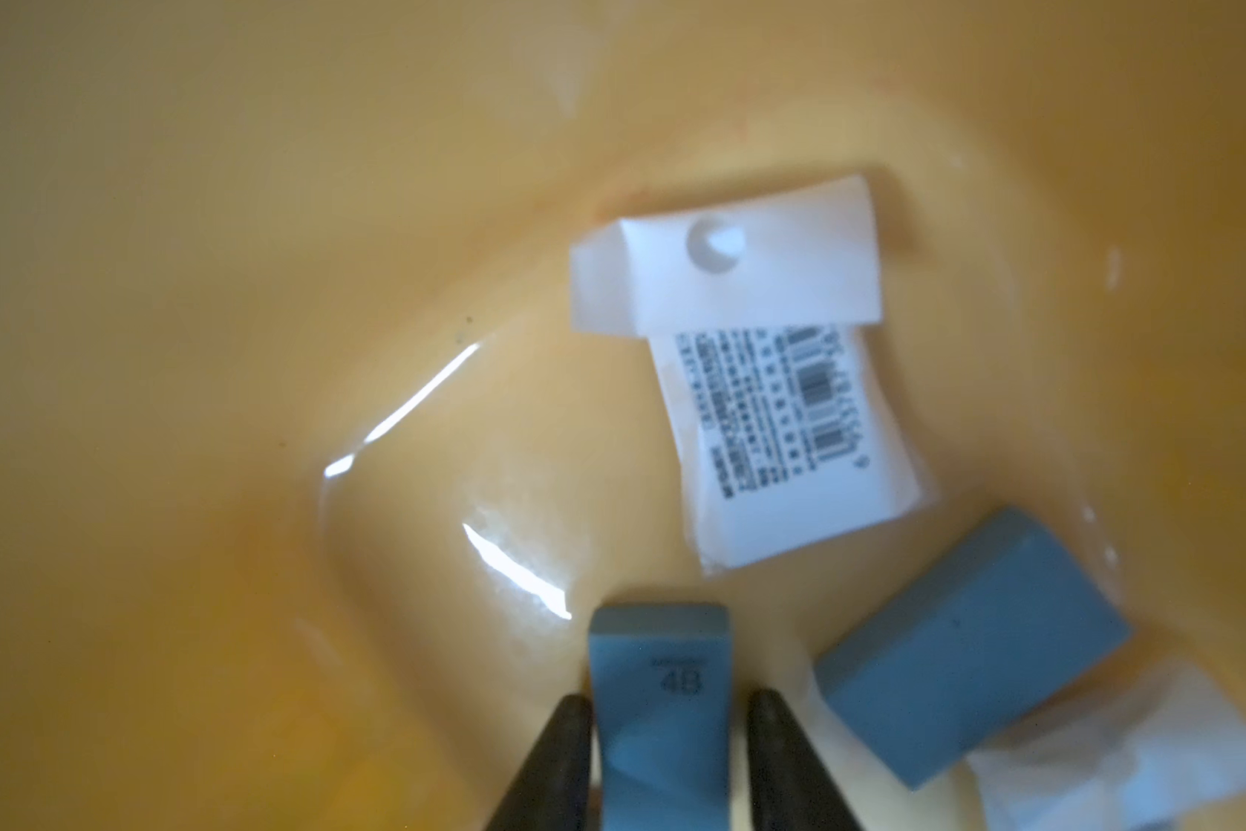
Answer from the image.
Along its longest axis, how long is the blue eraser at (990, 633)? In meters, please.
Answer: 0.04
Camera-to-blue eraser at (990, 633) range? In meters, please.
Answer: 0.08
